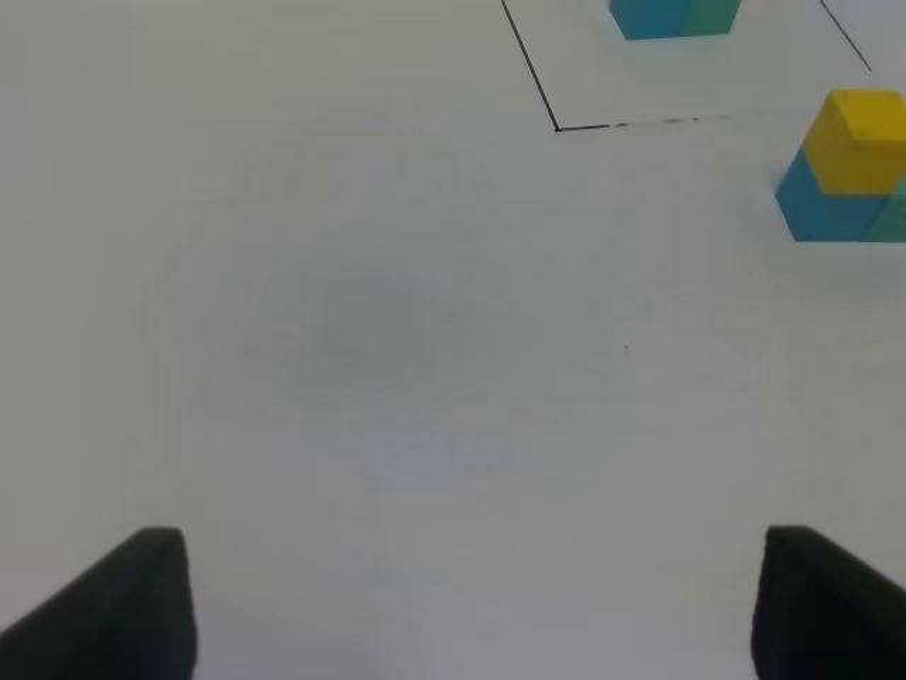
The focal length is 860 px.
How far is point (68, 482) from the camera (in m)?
0.36
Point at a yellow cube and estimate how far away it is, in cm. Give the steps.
Position in the image: (857, 135)
Opposite edges: (855, 91), (855, 194)
Apparent size = 194 - 91 = 103 px
Actual size ≈ 5.5 cm
Depth = focal length × actual size / apparent size = 860 × 5.5 / 103 = 45.9 cm
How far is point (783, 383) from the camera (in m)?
0.44
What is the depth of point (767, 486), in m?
0.40
